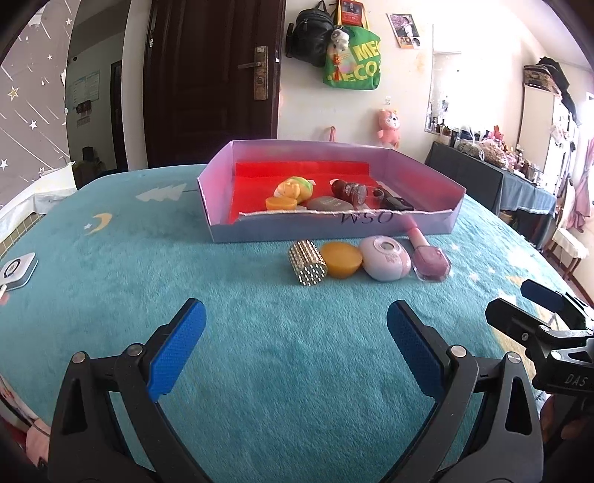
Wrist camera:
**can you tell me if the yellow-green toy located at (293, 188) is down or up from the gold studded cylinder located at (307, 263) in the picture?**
up

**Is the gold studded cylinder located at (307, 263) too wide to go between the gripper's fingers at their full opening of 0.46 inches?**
yes

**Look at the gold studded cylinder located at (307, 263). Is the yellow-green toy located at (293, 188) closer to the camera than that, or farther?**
farther

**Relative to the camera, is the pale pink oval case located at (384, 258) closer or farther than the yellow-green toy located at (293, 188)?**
closer

